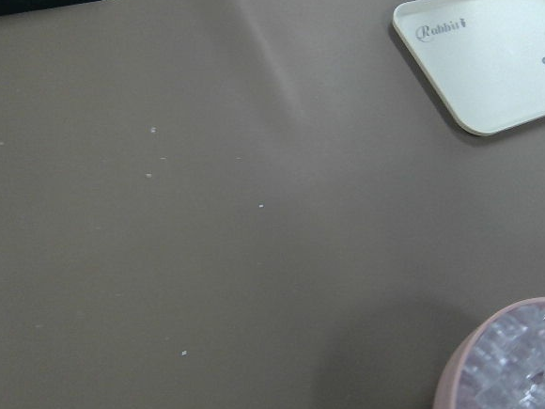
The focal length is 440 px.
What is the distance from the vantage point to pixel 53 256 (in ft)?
1.267

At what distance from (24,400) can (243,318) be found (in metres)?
0.179

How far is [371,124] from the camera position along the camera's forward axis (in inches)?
19.76

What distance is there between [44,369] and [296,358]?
0.666 feet

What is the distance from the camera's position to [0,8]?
0.488 m

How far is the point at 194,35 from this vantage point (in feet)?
1.704

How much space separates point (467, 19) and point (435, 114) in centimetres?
18.8

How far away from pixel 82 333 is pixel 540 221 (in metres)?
0.477

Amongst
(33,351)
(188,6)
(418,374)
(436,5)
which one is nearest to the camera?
(33,351)

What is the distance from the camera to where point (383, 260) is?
0.432 metres

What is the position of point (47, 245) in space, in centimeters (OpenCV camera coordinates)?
(-19.9, 3.7, 38.9)

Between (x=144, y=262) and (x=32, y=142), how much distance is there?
167mm

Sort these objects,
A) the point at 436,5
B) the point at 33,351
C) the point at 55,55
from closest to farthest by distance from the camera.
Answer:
1. the point at 33,351
2. the point at 55,55
3. the point at 436,5

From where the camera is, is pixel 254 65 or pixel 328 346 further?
pixel 254 65

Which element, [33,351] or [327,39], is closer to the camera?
[33,351]

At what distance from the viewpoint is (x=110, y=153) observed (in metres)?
0.436

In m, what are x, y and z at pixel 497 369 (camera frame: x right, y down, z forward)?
(0.162, 0.119, 0.312)

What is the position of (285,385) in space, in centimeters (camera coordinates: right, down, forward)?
(1.1, 15.2, 37.0)

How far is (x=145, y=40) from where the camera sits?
0.505 metres

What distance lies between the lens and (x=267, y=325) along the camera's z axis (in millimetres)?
388

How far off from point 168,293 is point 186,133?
169 mm

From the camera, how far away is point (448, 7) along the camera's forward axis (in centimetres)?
61.1
